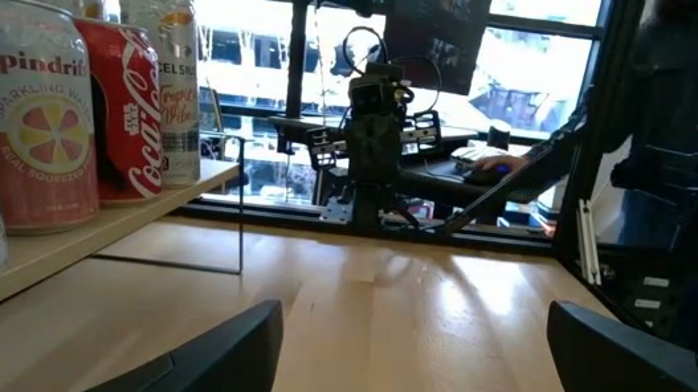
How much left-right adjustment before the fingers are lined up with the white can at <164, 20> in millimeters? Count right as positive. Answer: -174
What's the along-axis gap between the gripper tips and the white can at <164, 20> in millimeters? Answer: 274
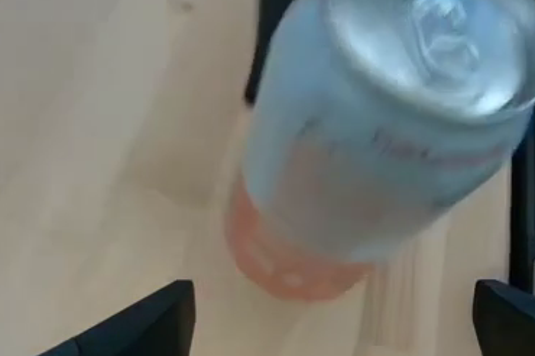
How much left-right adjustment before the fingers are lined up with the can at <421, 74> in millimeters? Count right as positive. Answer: +18
